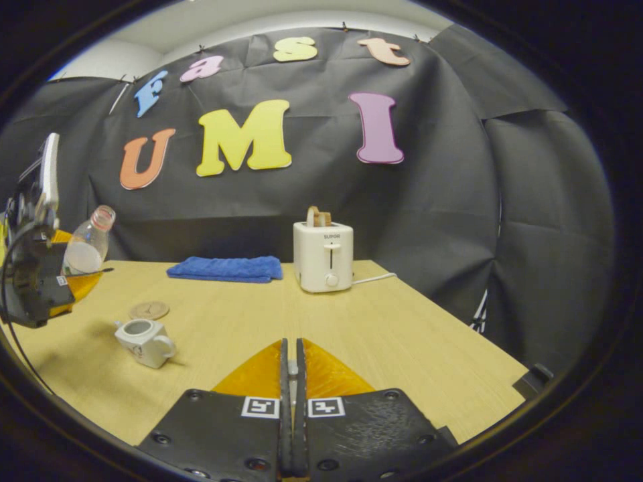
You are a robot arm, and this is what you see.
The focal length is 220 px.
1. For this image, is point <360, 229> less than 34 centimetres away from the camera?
no
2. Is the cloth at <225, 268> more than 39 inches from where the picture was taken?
no
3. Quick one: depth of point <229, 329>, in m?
0.316 metres.
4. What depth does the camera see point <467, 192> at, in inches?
I'd estimate 23.8 inches.
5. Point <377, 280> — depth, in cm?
I'd estimate 58.2 centimetres.
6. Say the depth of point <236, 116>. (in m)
It's roughly 0.631 metres from the lens.
